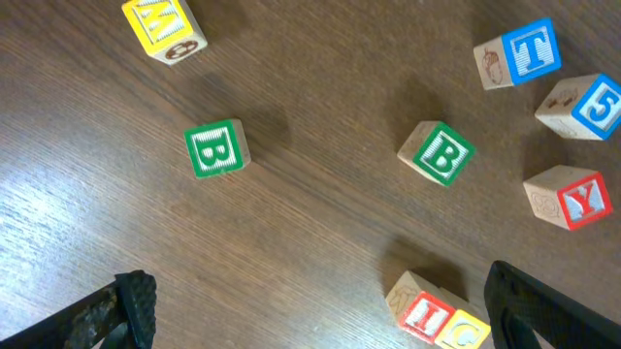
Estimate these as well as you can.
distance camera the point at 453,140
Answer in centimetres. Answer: approx. 19.2 centimetres
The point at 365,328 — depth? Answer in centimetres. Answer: approx. 24.5 centimetres
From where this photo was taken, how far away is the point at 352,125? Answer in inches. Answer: approx. 8.6 inches
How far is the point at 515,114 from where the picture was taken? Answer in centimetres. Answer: approx. 22.0 centimetres
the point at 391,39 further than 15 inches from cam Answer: no
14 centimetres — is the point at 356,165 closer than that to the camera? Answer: no
